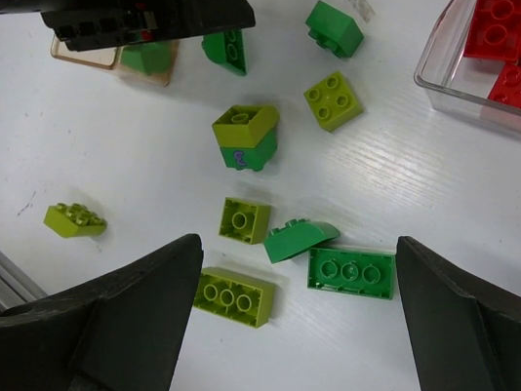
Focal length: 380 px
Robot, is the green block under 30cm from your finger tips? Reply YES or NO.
YES

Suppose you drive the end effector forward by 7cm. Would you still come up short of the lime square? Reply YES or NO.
YES

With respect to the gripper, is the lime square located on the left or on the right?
right

